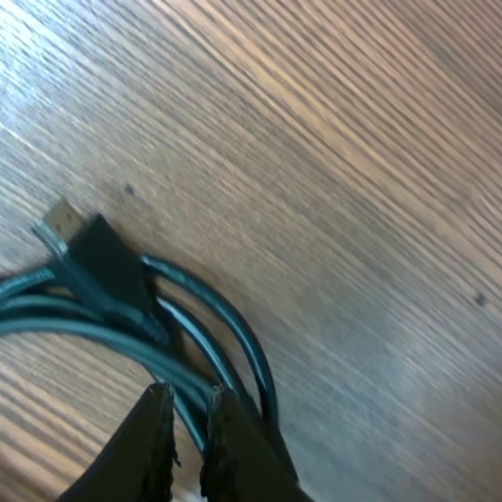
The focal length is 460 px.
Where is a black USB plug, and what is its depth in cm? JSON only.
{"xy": [96, 264], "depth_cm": 14.0}
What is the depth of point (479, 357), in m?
0.169
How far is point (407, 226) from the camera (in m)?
0.158
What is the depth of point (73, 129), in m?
0.143
